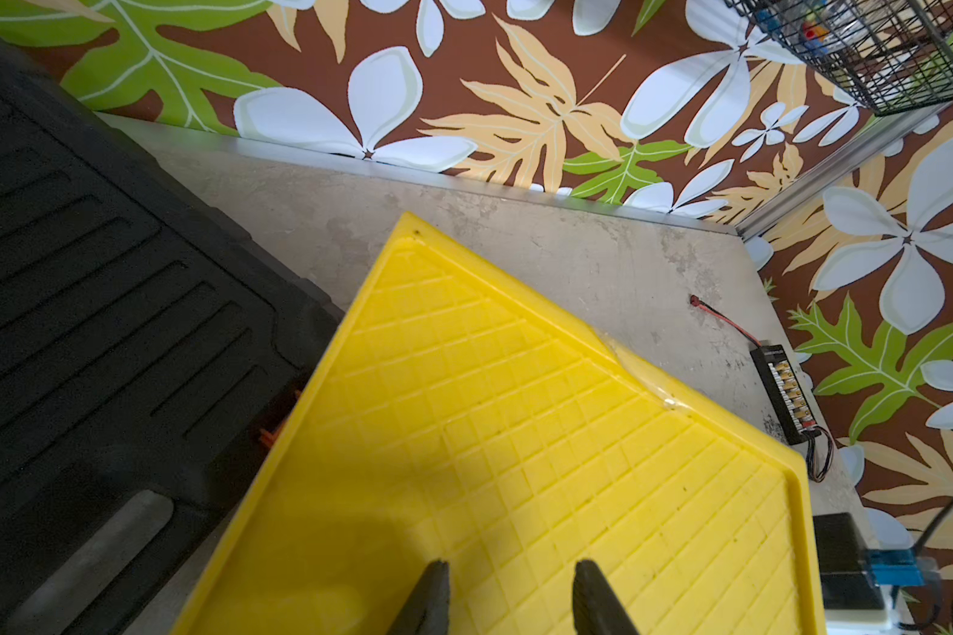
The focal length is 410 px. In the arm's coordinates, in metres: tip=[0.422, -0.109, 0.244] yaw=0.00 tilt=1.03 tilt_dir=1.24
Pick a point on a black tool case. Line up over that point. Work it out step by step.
Black tool case: pixel (134, 339)
Spot straight below the gripper: (501, 584)
Error right in the picture ≈ -0.136 m
Error up in the picture ≈ 0.101 m
Picture right, in the arm's axes = (cos(yaw), sin(yaw)) = (cos(0.00), sin(0.00)) = (1.000, 0.000)
Picture up, in the arm's axes = (-sin(yaw), cos(yaw)) = (0.000, 1.000)
Move = error right × picture right + error up × picture up = -0.136 × (1.000, 0.000) + 0.101 × (0.000, 1.000) = (-0.136, 0.101) m
Target = tip + move = (0.422, -0.109) + (-0.136, 0.101) = (0.286, -0.008) m
Distance to move = √((-0.136)² + 0.101²) = 0.169 m
Lined up already (within 0.02 m)? 0.169 ≥ 0.02, so no
